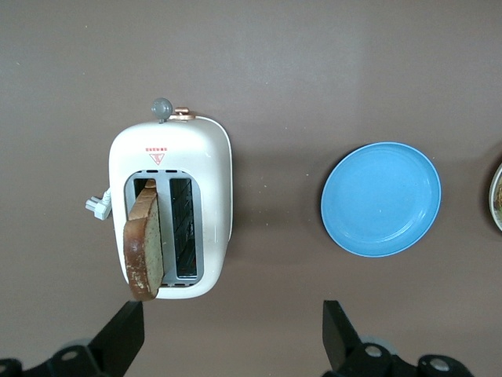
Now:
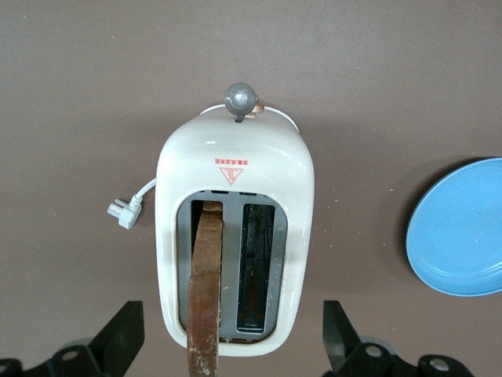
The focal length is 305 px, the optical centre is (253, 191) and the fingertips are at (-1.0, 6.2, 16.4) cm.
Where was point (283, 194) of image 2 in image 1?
[194, 168]
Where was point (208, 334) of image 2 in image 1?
[137, 255]
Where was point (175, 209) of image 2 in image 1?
[122, 186]
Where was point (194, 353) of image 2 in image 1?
[130, 269]
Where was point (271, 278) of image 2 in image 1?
[196, 233]
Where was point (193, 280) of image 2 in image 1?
[128, 222]
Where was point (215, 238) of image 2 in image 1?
[147, 200]
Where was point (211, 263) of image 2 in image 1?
[142, 213]
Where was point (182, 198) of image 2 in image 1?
[126, 177]
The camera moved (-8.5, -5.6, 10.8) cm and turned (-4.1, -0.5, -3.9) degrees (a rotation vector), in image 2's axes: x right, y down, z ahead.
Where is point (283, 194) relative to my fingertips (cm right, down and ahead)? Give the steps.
In image 1: (194, 168)
Lens distortion: small
Corrected for the turn = (194, 168) rotated by (4.1, 0.5, 3.9) degrees = (199, 142)
Shift in x = 199 - 283 = -84 px
Pixels from centre = 199 - 253 = -54 px
Depth = (focal length * move right - pixels from centre * move ahead) / shift = (305 * (-8.5) - (-54) * 10.8) / (-84) = (-2592.5 - (-583.2)) / (-84) = -2009.3 / (-84) = 23.9 cm
Right of the camera = (x - centre x) * depth / focal length = (283 - 253) * 23.9 / 305 = 2.4 cm
Down from the camera = (y - centre y) * depth / focal length = (194 - 191) * 23.9 / 305 = 0.2 cm
From the fingertips = (right, down, depth) - fingertips = (2.4, 0.2, 23.9) - (-1.0, 6.2, 16.4) = (3.4, -6.0, 7.5) cm
If I closed now, would that point be between the fingertips? no
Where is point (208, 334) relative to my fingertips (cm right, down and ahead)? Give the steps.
In image 1: (137, 255)
Lens distortion: small
Corrected for the turn = (137, 255) rotated by (4.1, 0.5, 3.9) degrees = (138, 225)
Shift in y = 225 - 334 = -109 px
Pixels from centre = 225 - 191 = 34 px
Depth = (focal length * move down - pixels from centre * move ahead) / shift = (305 * (-5.6) - 34 * 10.8) / (-109) = (-1708 - 367.2) / (-109) = -2075.2 / (-109) = 19.0 cm
Right of the camera = (x - centre x) * depth / focal length = (208 - 253) * 19.0 / 305 = -2.8 cm
Down from the camera = (y - centre y) * depth / focal length = (334 - 191) * 19.0 / 305 = 8.9 cm
From the fingertips = (right, down, depth) - fingertips = (-2.8, 8.9, 19.0) - (-1.0, 6.2, 16.4) = (-1.8, 2.7, 2.6) cm
If I closed now, would that point be between the fingertips? no
